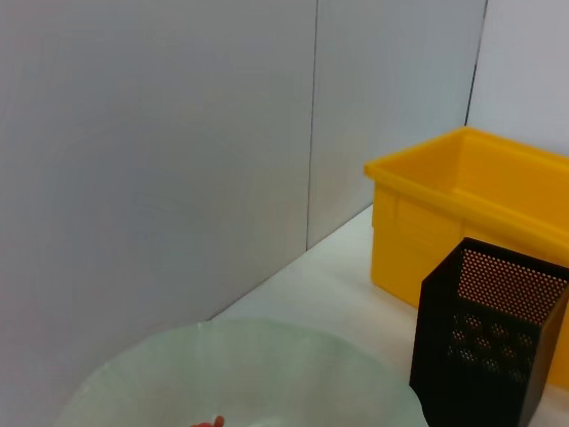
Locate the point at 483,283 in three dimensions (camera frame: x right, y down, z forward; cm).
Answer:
(13.6, 4.8, 43.7)

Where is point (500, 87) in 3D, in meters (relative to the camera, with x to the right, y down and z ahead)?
(0.288, -0.168, 0.854)

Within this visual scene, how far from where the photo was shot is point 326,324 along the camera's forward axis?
1.701 feet

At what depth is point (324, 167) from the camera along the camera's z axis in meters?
0.602

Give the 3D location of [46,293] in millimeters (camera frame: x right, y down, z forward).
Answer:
(-143, 48, 372)

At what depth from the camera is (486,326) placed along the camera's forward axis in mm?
368

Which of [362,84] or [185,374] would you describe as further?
[362,84]

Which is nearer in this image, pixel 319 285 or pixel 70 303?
pixel 70 303

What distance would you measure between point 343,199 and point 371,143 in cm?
6.9

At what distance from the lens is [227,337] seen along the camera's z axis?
42.7 centimetres

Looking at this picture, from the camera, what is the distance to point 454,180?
0.597 metres

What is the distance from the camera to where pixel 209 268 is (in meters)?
0.497

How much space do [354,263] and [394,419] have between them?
239mm

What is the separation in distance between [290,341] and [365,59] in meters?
0.304

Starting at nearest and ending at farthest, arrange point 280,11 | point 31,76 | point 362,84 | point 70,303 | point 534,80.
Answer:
point 31,76
point 70,303
point 280,11
point 362,84
point 534,80

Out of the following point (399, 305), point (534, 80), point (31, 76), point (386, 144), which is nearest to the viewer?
point (31, 76)

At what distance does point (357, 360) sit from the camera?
0.405m

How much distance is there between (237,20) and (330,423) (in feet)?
0.925

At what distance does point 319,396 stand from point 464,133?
0.294 metres

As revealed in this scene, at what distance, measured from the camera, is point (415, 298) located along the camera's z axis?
537mm

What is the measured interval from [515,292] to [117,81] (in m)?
0.289

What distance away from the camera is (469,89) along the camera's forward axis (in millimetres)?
868

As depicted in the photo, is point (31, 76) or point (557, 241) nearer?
point (31, 76)
